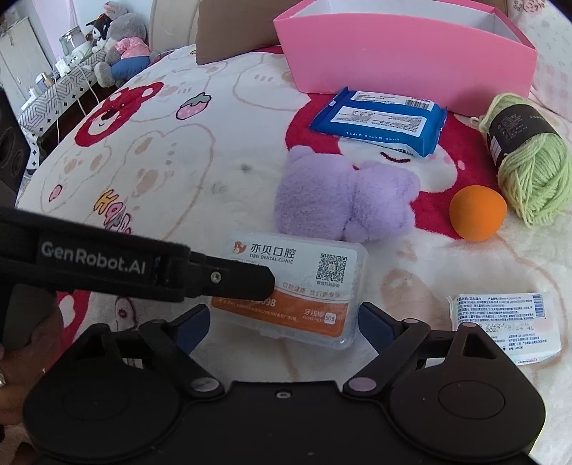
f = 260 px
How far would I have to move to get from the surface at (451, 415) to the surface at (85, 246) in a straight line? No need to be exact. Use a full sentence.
The 3D distance between the surface at (451, 415) and the surface at (85, 246) comes to 11 cm.
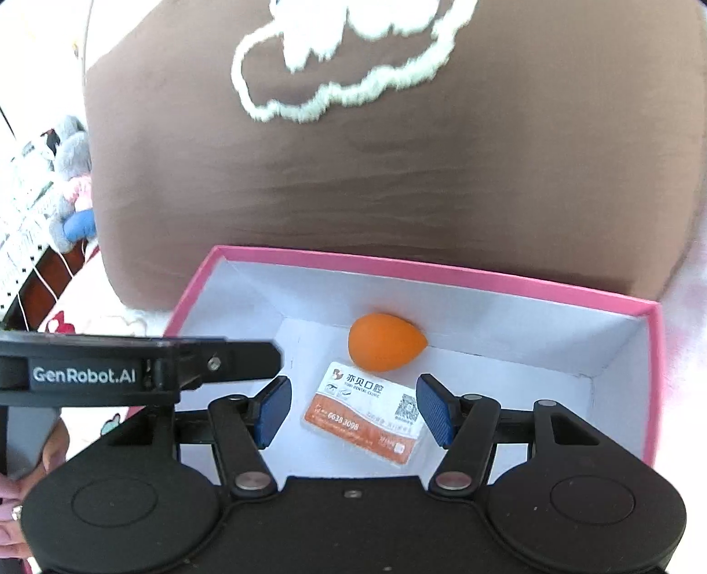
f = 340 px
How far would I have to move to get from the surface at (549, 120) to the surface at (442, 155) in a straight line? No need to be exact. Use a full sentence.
The 3D distance between the surface at (549, 120) and the surface at (442, 155) comes to 6 cm.
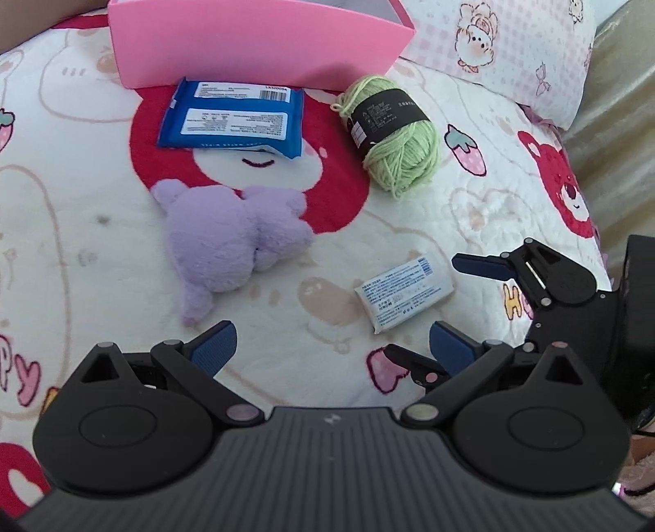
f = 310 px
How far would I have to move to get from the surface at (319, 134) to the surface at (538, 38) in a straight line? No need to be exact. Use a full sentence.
The 3D distance between the surface at (319, 134) and the surface at (538, 38) comes to 53 cm.
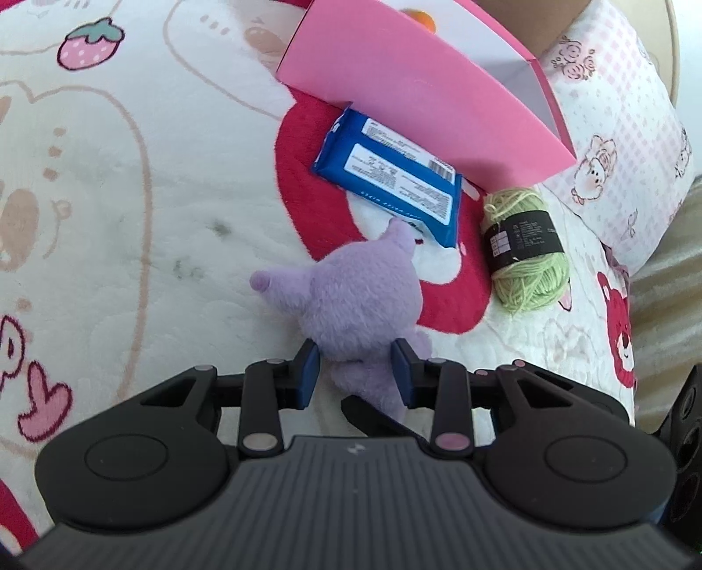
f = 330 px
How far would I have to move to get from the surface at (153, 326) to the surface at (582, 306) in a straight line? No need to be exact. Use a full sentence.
The 3D distance between the surface at (153, 326) and the surface at (582, 306) comes to 50 cm.
